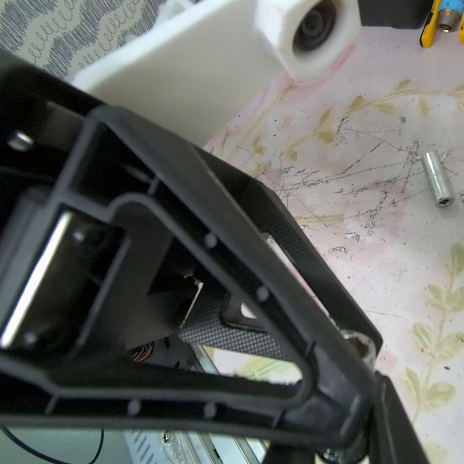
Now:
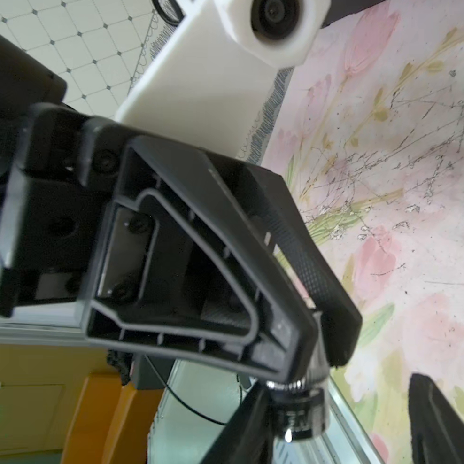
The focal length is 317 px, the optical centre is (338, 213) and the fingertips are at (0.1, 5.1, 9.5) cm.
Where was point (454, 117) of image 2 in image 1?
[401, 160]
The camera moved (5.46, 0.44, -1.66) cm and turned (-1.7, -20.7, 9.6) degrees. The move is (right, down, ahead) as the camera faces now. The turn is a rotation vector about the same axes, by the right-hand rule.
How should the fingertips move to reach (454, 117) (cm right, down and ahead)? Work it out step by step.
Match in image 1: (401, 160)
Lens distortion: small
Corrected for the turn = (401, 160) rotated by (1.7, 20.7, -9.6) degrees = (523, 120)
Parallax in x = 523 − 454 = 69 px
Pixels from centre = 523 − 338 = 185 px
Depth = (focal length × move right − pixels from centre × move ahead) ÷ parallax = (317 × 5.46 − 185 × (-1.66)) ÷ 69 = (1730.82 − (-307.1)) ÷ 69 = 2037.92 ÷ 69 = 29.5 cm
Right of the camera ≈ 10.9 cm
Down from the camera ≈ -8.4 cm
Offset = (right, down, depth) − fingertips = (10.9, -8.4, 29.5) − (0.1, 5.1, 9.5) = (10.8, -13.5, 20.0) cm
Would the fingertips close on that exact spot? no
